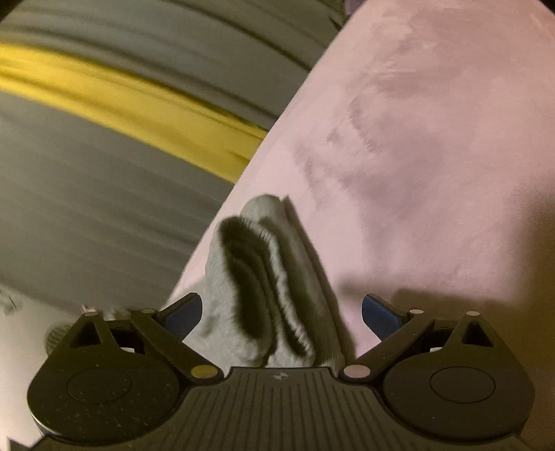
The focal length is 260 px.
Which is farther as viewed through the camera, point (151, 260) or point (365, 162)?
point (151, 260)

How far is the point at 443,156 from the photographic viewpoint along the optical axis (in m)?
0.17

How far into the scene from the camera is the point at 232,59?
0.94 metres

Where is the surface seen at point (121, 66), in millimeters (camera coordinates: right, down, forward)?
(-722, -776, 806)

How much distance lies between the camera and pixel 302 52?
97.4cm

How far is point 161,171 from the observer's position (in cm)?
115.7

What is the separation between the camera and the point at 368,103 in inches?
10.10

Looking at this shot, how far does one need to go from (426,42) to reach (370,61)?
0.304 ft

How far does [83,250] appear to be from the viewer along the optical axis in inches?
50.23

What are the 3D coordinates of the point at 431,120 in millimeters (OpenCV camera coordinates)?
(132, -104, 184)

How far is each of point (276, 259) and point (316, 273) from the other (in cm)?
4.2

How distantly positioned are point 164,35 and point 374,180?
1176mm

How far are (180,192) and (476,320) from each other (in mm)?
1344

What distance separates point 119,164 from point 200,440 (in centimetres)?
136.2

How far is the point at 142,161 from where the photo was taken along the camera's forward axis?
3.602 feet

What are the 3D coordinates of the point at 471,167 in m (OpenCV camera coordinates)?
(0.136, -0.051, 0.144)

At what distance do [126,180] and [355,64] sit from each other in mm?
1215

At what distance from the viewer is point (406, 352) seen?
0.07m

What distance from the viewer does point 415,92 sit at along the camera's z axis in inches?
8.06

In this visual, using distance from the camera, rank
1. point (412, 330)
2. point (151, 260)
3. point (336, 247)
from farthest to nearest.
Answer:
point (151, 260) > point (336, 247) > point (412, 330)

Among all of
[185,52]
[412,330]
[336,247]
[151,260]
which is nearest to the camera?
[412,330]

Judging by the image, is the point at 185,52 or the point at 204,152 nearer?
the point at 185,52
